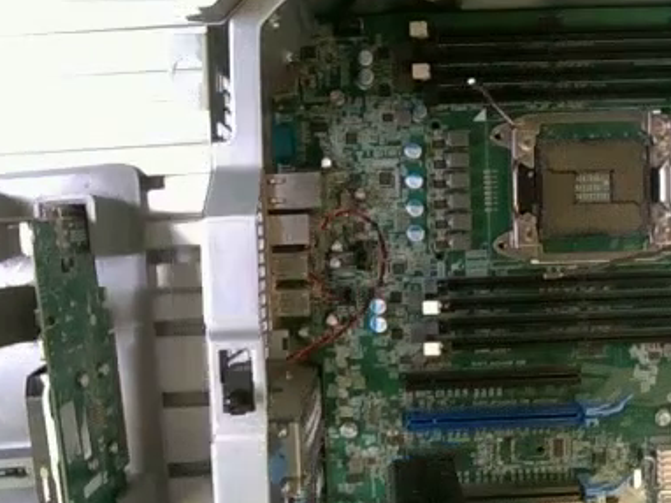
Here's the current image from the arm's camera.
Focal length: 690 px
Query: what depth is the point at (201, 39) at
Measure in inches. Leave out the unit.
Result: 8.9
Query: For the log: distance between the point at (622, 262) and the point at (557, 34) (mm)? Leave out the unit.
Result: 121
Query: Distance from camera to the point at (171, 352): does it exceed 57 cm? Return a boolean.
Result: false
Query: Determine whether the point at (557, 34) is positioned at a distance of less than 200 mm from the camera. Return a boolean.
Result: false
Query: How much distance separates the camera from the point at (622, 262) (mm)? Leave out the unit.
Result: 349
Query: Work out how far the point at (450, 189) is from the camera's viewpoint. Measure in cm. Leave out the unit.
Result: 35.5
